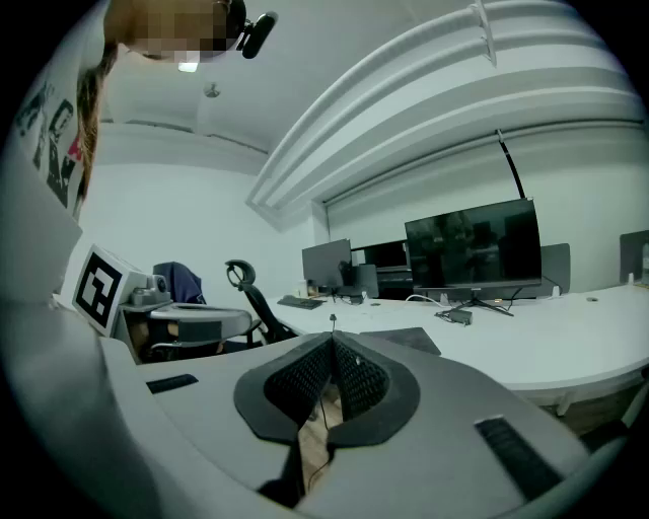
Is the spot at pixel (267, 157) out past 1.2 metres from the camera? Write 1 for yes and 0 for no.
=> 1
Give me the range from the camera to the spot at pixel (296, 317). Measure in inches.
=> 34.0 inches or so.
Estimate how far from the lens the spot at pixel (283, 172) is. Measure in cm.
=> I'd estimate 140.3 centimetres.
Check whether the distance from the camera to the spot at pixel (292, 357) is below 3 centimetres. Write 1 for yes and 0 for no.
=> 0
